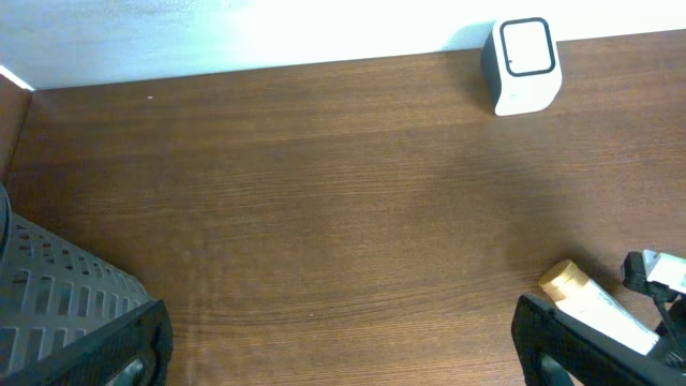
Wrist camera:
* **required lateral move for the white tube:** right
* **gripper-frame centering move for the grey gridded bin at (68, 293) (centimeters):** left: 22.8 / down: 12.7
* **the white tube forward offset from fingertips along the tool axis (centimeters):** 24.3
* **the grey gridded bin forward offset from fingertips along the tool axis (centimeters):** 14.7
